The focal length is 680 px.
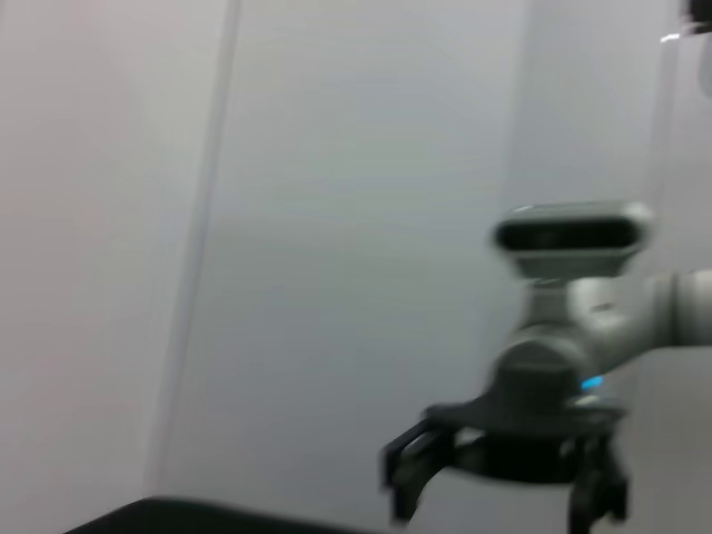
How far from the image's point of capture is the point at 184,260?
2.770ft

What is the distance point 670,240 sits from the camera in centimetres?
81.7

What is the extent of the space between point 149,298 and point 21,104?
28.5 centimetres

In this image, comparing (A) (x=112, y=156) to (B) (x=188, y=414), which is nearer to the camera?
(A) (x=112, y=156)

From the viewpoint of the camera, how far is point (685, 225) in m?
0.818

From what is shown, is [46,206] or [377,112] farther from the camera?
[377,112]

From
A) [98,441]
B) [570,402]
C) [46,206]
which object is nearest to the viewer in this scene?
[570,402]

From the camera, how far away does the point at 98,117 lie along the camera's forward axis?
66.3 cm

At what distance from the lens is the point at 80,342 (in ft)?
2.256

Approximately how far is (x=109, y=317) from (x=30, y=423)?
132 millimetres

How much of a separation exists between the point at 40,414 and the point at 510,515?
51.4cm

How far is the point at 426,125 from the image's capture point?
869 millimetres

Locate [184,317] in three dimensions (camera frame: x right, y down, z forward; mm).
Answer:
(-205, 59, 847)

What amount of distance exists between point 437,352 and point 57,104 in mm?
503

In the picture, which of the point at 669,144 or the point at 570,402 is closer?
the point at 570,402

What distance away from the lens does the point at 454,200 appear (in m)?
0.861

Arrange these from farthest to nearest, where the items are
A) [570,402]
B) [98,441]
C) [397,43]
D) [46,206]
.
[397,43]
[98,441]
[46,206]
[570,402]

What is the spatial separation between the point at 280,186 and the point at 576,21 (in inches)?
16.66

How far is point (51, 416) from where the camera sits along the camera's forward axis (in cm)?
66.6

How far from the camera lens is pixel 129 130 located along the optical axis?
714 millimetres

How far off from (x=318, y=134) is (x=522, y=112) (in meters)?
0.258

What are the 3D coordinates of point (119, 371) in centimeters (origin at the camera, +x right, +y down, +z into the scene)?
(-25.4, 11.2, 75.5)

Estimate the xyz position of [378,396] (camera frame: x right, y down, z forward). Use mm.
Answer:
(37, 157, 840)
